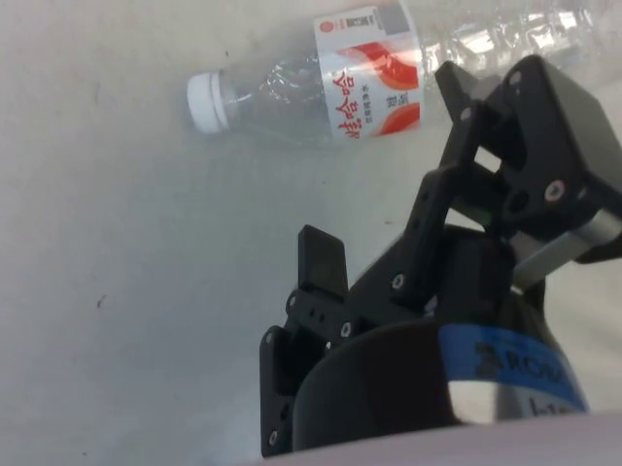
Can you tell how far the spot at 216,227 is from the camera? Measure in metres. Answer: 0.417 metres
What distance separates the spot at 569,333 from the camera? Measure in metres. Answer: 0.505 metres
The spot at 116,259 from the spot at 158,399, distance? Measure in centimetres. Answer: 16.4 centimetres
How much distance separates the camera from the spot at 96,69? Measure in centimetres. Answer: 34.2 centimetres
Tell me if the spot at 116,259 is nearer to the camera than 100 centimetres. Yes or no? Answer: yes
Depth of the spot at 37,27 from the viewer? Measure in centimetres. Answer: 32.6 centimetres
